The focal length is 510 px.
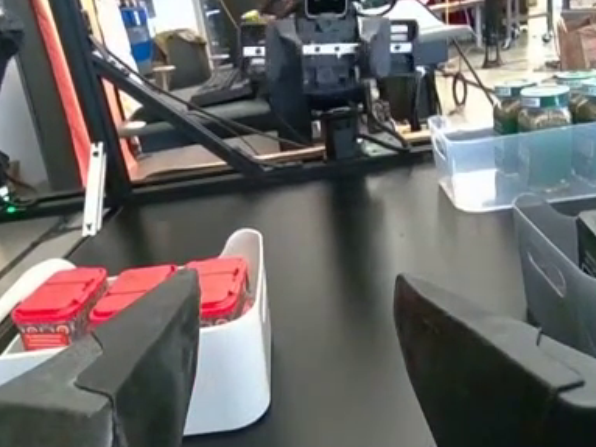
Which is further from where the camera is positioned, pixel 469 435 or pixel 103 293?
pixel 103 293

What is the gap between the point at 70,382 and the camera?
5.9 cm

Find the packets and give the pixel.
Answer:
[129,296]

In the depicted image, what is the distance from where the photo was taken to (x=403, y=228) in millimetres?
552

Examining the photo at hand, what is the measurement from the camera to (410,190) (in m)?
0.649

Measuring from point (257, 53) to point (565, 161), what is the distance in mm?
330

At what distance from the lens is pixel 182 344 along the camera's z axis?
90mm

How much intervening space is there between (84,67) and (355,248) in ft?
1.504

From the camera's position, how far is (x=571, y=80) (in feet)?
1.870

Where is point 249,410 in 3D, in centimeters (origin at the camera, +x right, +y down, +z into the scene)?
(-3.1, 11.6, 31.5)

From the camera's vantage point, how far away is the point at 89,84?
2.258 feet

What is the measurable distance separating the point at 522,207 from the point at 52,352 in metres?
0.326

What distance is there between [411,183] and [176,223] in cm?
31.5

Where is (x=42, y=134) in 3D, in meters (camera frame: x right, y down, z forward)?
(-1.229, -0.426, 2.305)

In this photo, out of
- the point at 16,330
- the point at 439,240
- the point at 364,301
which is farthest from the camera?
the point at 439,240

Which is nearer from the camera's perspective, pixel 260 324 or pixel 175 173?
pixel 260 324

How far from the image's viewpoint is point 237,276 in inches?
12.93

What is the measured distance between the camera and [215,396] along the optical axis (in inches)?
11.86
